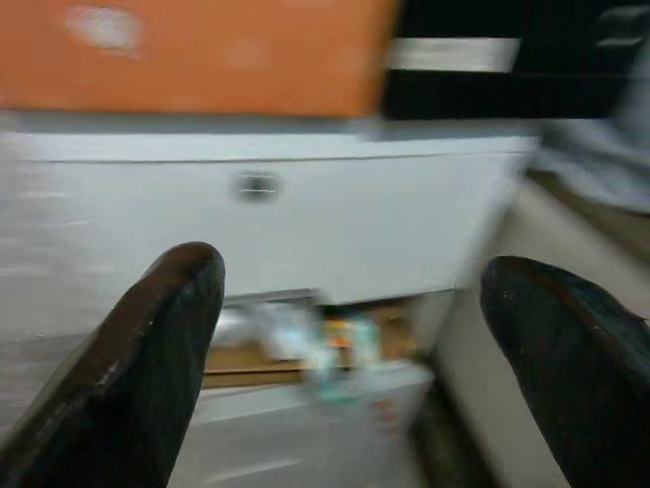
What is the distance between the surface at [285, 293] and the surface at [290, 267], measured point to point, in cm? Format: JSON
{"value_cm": 3.1}
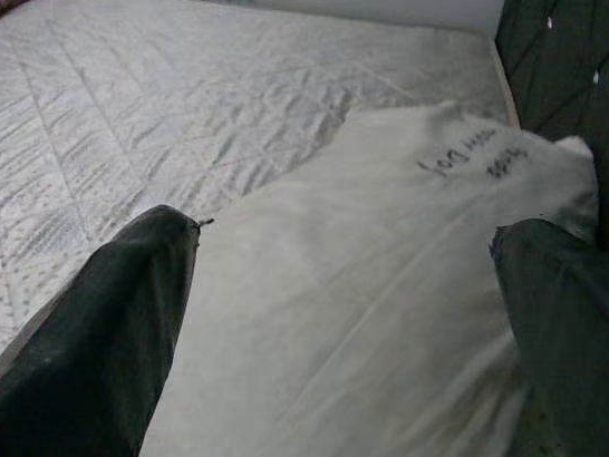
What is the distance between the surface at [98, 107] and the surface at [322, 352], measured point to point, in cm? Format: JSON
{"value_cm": 73.0}
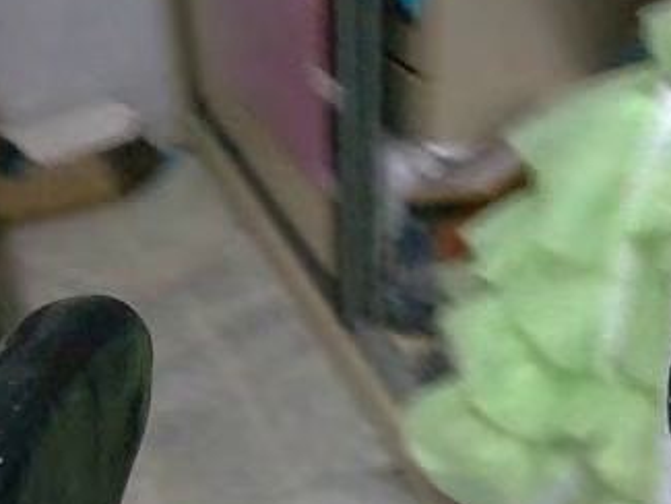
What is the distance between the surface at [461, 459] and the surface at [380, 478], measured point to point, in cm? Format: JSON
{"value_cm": 28.5}
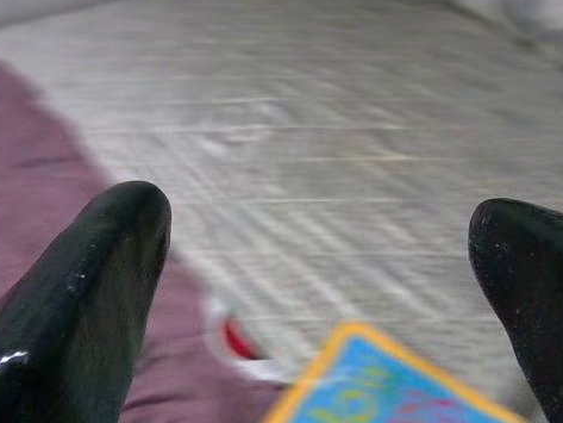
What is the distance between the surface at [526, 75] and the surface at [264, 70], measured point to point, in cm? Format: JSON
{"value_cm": 53.1}
